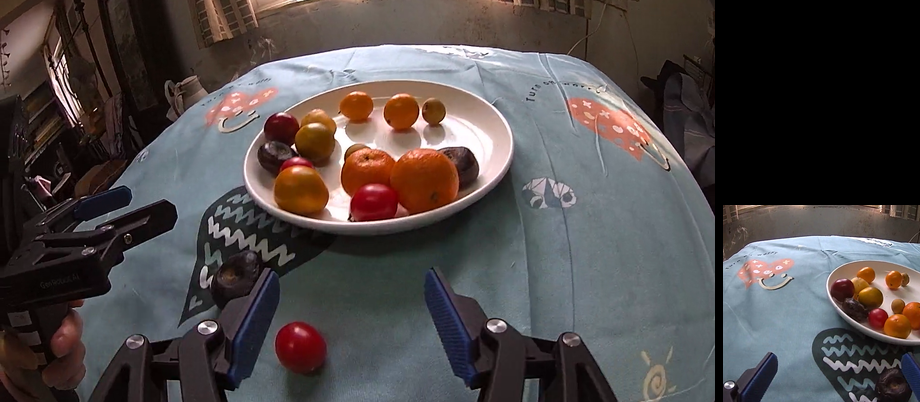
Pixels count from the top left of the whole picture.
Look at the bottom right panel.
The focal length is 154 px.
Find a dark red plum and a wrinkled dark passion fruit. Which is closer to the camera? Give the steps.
Dark red plum: pixel (842, 287), depth ≈ 23.9 cm
Wrinkled dark passion fruit: pixel (893, 391), depth ≈ 14.2 cm
Compare the depths: 14.2 < 23.9
Answer: wrinkled dark passion fruit
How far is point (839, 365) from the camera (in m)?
0.179
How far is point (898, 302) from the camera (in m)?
0.244
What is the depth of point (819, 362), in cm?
18.1
